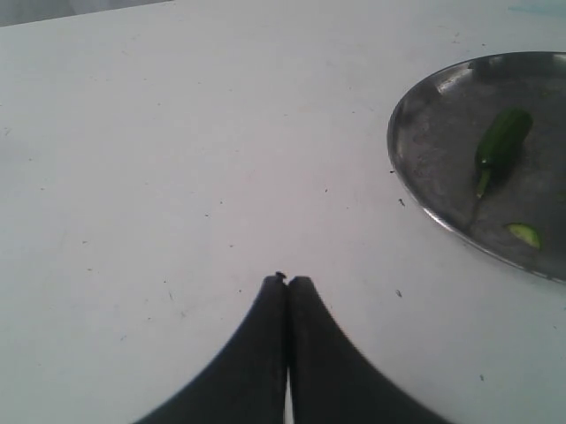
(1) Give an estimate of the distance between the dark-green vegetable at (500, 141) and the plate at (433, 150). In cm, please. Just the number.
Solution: 4.6
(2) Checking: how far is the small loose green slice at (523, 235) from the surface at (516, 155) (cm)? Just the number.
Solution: 8.0
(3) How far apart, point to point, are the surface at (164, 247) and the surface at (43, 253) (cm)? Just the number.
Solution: 8.5
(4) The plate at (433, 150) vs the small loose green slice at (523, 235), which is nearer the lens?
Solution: small loose green slice
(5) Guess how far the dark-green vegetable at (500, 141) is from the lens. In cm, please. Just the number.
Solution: 31.2
